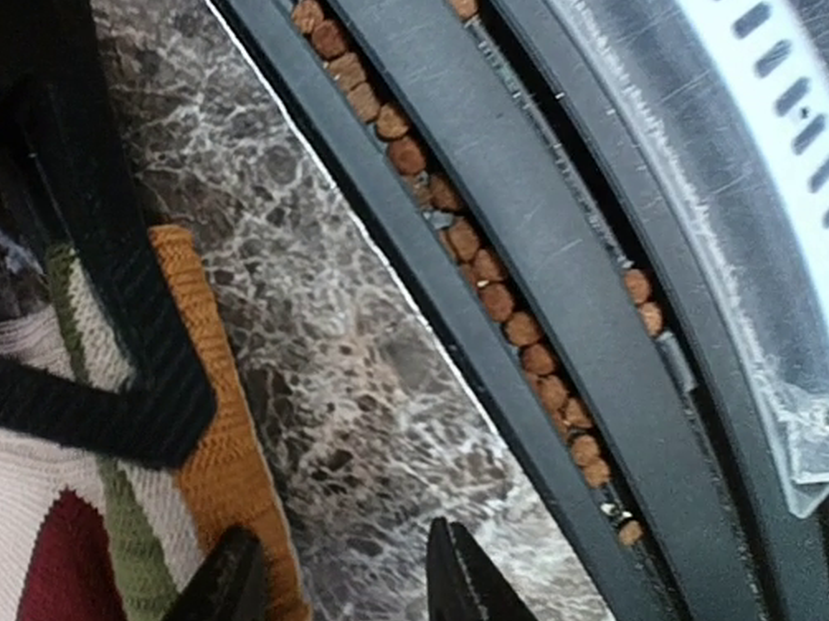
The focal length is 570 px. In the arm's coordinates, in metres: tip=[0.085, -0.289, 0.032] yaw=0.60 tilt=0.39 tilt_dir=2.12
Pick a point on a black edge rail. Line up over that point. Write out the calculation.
Black edge rail: at (316, 103)
Spot straight below the gripper: (343, 498)
Gap right in the picture ~ -0.004 m
Gap up in the picture ~ 0.083 m
Picture right, in the arm's axes = (cos(yaw), sin(yaw)) = (cos(0.60), sin(0.60)) = (0.825, 0.565)
Picture up, in the arm's axes = (-sin(yaw), cos(yaw)) = (-0.565, 0.825)
Move = gap right * picture right + gap up * picture up = -0.004 * (0.825, 0.565) + 0.083 * (-0.565, 0.825) = (-0.050, 0.066) m
New position = tip + move = (0.085, -0.289) + (-0.050, 0.066) = (0.035, -0.223) m
Length of the move = sqrt((-0.050)**2 + 0.066**2) = 0.083 m
Lined up to begin with (within 0.02 m)? 0.083 >= 0.02, so no
